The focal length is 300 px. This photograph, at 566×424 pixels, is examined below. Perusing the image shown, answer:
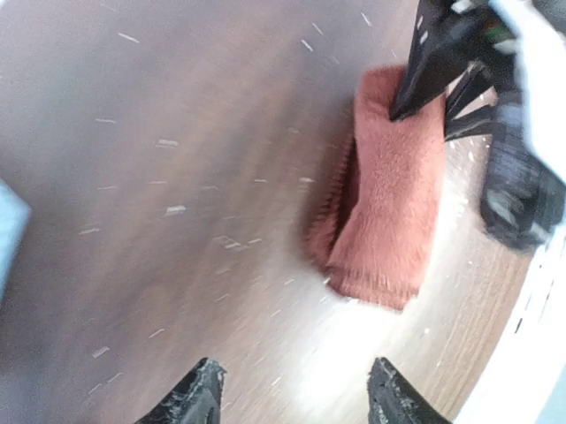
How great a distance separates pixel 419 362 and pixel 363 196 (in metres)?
0.14

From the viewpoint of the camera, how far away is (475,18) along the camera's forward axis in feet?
0.29

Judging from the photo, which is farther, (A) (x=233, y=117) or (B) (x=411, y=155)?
(A) (x=233, y=117)

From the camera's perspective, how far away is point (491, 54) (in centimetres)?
9.7

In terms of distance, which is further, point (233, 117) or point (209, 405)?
point (233, 117)

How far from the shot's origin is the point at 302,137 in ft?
0.69

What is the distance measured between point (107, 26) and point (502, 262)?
1.392 ft

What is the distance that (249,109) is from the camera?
20.8 cm

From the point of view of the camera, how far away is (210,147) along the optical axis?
20.2 centimetres

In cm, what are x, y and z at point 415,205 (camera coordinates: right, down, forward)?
(6.7, -0.8, 15.1)

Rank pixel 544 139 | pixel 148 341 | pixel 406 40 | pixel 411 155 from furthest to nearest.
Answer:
pixel 406 40 > pixel 148 341 > pixel 411 155 > pixel 544 139

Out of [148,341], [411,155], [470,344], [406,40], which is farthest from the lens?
[406,40]

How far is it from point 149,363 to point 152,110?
189mm

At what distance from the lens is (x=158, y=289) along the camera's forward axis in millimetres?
190

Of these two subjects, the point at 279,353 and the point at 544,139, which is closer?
the point at 544,139

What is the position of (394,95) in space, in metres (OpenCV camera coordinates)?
(0.067, -0.080, 0.172)

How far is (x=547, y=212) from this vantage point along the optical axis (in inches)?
2.58

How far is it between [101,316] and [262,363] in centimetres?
12.4

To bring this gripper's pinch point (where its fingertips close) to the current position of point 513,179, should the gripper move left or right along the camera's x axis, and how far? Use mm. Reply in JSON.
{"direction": "right", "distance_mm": 63}

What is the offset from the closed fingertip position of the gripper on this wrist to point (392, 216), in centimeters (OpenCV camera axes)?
(5.2, -5.5, 5.7)

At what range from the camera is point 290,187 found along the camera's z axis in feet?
0.67

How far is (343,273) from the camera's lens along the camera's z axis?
0.15 meters

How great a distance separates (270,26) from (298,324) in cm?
23.9

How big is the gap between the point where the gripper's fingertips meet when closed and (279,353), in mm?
107

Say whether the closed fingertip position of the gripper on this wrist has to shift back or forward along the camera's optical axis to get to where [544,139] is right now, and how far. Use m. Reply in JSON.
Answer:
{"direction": "back", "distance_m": 0.028}

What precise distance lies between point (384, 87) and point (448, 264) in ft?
0.46

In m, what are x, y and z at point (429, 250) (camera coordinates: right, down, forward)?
(0.077, 0.016, 0.152)
